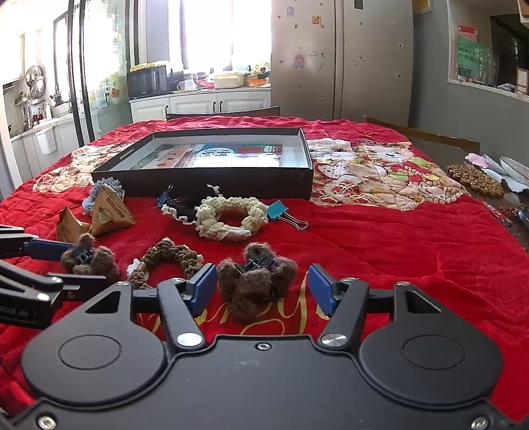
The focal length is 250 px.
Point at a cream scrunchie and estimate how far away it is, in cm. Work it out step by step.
Location: (212, 208)
Endpoints: (196, 218), (266, 218)
Apparent span = 266 - 196 = 70 px
Physical span: about 6.7 cm
Depth = focal length * physical span / apparent span = 250 * 6.7 / 70 = 23.9 cm
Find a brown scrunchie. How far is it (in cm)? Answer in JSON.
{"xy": [166, 251], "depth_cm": 19.8}
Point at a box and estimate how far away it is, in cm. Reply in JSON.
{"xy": [263, 158], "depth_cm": 40.6}
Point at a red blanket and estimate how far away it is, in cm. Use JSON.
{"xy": [452, 250], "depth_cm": 20.4}
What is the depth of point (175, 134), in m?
0.483
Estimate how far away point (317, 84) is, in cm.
134.0
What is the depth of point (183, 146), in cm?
48.3
